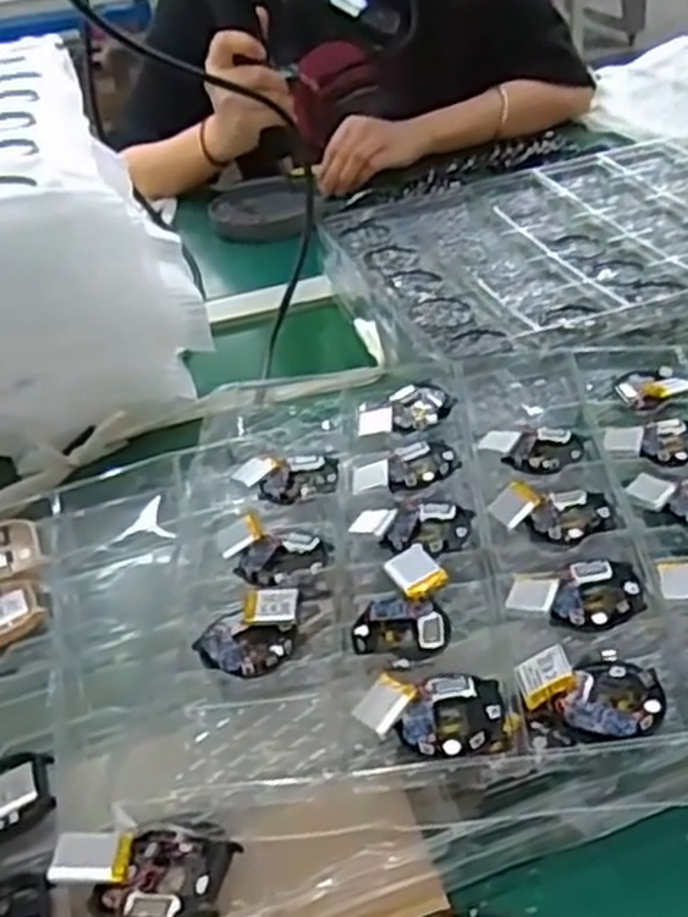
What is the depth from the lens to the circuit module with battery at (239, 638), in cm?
40.6
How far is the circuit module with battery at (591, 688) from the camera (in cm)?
36.0
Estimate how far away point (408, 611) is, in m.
0.403
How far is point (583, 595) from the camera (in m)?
0.401
